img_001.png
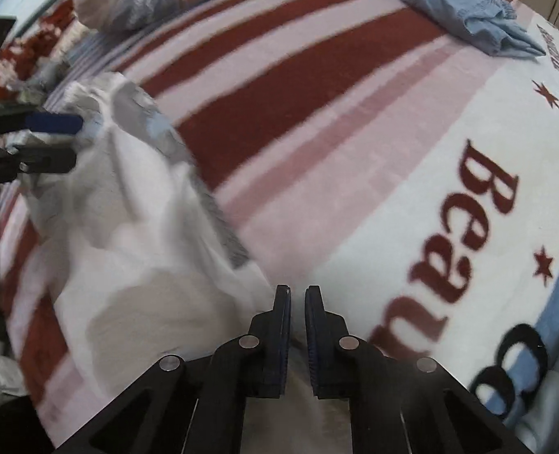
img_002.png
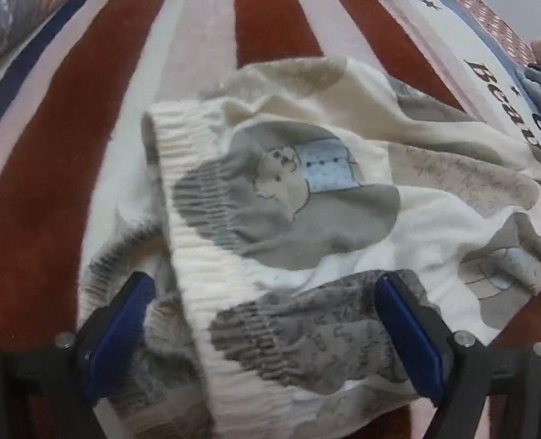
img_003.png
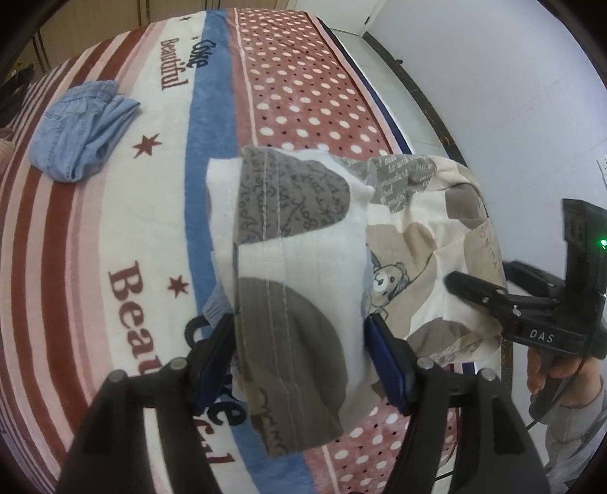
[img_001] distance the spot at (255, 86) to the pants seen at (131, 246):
0.150 metres
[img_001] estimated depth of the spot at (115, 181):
0.139 metres
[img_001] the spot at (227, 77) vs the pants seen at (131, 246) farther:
the spot at (227, 77)
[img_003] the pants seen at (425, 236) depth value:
0.155 metres
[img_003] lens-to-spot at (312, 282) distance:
0.088 metres
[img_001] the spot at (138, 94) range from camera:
0.159 metres
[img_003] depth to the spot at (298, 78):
0.377 metres
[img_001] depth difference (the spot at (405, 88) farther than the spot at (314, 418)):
0.064 metres
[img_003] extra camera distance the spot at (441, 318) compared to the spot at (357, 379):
0.056 metres
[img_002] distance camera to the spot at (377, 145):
0.154 metres
